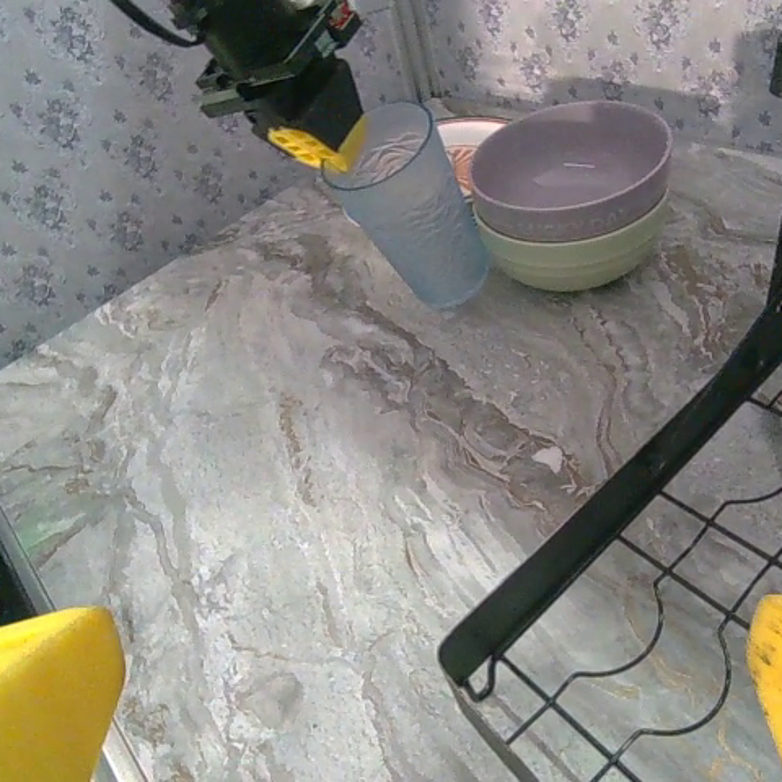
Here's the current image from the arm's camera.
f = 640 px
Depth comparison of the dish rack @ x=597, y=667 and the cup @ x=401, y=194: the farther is the cup.
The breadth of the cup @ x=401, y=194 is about 7.4 centimetres.
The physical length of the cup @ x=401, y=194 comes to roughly 15.4 centimetres.
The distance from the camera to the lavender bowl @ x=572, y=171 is 54.5 centimetres.
